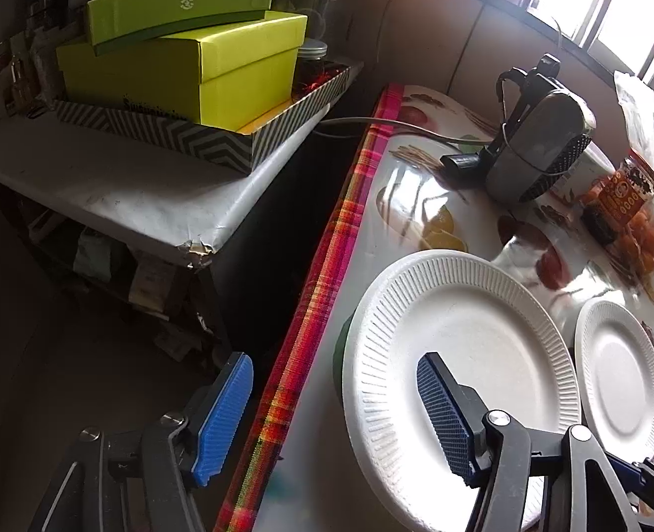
The camera is separated from the small grey fan heater at (537, 145) by nineteen centimetres.
The spot at pixel (418, 139) appears at a camera distance of twenty-nine centimetres.
The depth of the spot at pixel (180, 472) is six centimetres.
The camera is separated from the spot at pixel (319, 442) by twelve centimetres.
The spot at pixel (84, 393) lies at roughly fifty-four centimetres from the camera.
The spot at pixel (476, 99) sits forty-five centimetres from the camera.
